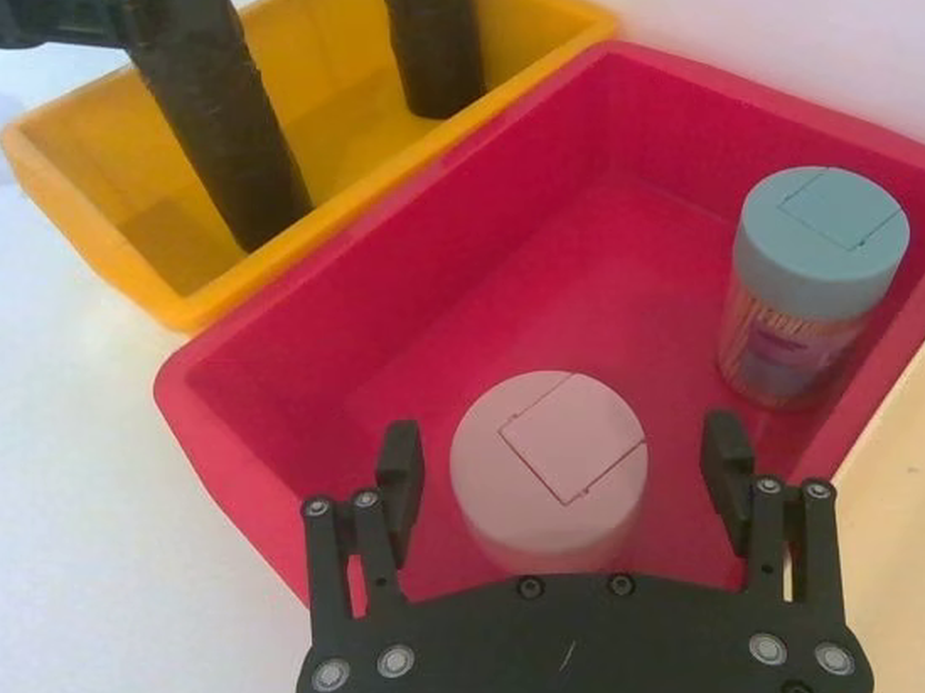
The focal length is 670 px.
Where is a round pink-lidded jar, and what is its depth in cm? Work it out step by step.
Location: (550, 496)
Endpoints: (450, 456), (646, 476)
Size in the image = √((646 - 450)² + (476 - 456)²) = 197 px
Real size ≈ 4.9 cm
Distance = focal length × real size / size in the image = 670 × 4.9 / 197 = 16.7 cm
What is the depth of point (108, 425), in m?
0.281
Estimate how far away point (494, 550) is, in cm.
16.1
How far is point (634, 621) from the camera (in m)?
0.108
